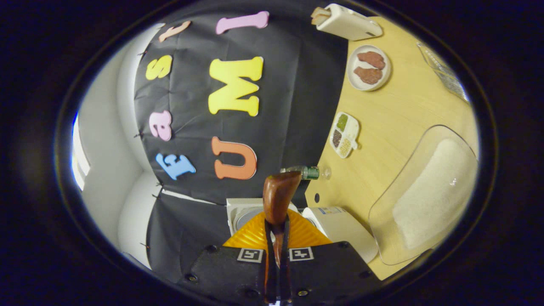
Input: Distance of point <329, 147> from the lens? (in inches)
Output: I'd estimate 24.8 in.
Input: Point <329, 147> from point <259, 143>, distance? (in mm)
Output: approx 375 mm
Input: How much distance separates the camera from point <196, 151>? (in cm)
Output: Maybe 78.8 cm.
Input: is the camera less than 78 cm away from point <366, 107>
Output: yes
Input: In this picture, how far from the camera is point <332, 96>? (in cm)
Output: Maybe 58.3 cm.
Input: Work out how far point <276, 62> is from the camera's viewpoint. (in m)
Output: Maybe 0.497 m.
